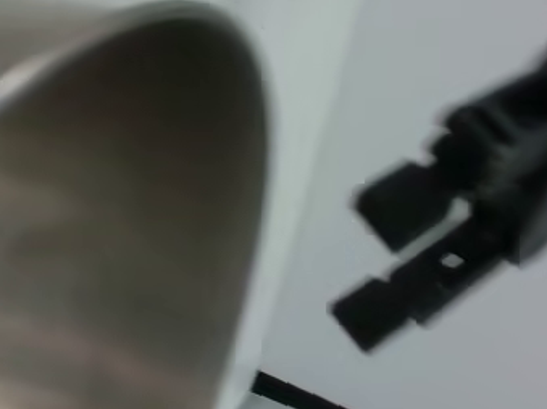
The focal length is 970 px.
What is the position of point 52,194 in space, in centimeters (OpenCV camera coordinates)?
(-6.0, -0.3, 26.4)

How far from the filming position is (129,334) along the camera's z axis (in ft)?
0.936

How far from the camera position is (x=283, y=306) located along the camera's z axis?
80.6 cm

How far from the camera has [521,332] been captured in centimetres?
72.6

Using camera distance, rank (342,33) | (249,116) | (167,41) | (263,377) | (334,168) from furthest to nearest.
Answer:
(263,377) → (334,168) → (342,33) → (249,116) → (167,41)

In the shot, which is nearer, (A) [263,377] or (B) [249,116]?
(B) [249,116]

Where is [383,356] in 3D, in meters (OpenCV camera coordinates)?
(0.088, 0.122, 0.782)

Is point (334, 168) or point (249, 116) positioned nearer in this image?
point (249, 116)

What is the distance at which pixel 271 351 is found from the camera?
82.7 centimetres

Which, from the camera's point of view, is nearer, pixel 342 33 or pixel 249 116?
pixel 249 116

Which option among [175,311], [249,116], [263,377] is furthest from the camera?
[263,377]

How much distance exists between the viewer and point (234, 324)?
0.917 feet

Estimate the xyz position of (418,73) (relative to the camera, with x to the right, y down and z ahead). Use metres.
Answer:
(0.102, -0.093, 0.688)

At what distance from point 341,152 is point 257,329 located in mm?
157

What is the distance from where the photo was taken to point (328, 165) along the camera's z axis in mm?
742

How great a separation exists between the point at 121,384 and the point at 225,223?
0.067 m

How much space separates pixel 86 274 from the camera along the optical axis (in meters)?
0.278

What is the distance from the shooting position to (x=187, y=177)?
0.248 metres

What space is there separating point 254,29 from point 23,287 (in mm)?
240

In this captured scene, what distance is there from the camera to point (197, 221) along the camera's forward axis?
0.259 m

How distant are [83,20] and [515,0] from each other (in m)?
0.553

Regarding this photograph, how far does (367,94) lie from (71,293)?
458 millimetres

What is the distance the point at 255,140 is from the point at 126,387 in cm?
10.1
